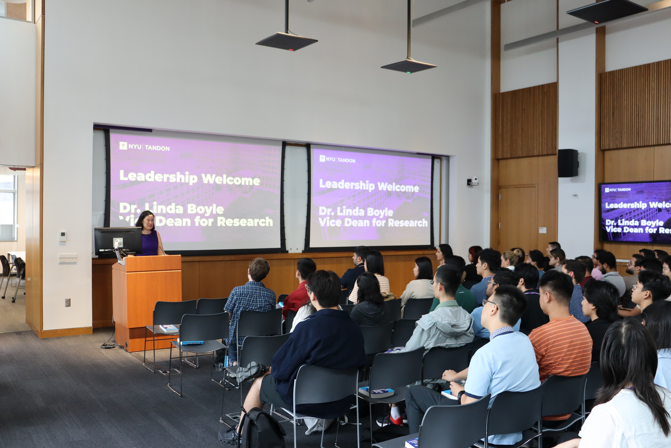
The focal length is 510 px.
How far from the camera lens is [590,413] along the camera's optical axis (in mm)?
1608

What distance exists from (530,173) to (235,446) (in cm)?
877

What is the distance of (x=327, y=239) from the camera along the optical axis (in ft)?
29.4

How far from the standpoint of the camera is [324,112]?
28.5ft

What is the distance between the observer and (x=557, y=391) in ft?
8.98

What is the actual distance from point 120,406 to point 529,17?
1024cm

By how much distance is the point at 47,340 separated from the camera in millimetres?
6367

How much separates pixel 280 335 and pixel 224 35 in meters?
5.31

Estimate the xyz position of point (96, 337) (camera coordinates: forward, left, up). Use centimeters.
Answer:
(654, 308, -146)

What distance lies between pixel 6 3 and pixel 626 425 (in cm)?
814

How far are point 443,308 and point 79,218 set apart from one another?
5.19 m

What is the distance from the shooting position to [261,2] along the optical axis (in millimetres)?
8016

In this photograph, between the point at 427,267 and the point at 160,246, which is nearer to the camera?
the point at 427,267

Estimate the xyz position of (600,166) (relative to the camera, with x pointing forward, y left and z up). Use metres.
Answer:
(9.39, -4.91, 1.06)

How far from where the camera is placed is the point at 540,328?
3096mm

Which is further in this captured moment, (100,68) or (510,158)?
(510,158)

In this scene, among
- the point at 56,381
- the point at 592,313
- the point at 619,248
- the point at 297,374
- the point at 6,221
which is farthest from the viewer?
the point at 6,221

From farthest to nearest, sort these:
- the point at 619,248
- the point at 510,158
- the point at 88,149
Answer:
the point at 510,158 → the point at 619,248 → the point at 88,149

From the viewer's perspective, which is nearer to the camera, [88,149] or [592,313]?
[592,313]

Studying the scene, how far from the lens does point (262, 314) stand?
4461 millimetres

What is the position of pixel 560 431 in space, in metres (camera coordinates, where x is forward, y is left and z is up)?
(2.93, -1.30, -1.20)

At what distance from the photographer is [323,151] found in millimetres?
8883

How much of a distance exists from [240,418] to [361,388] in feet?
2.72
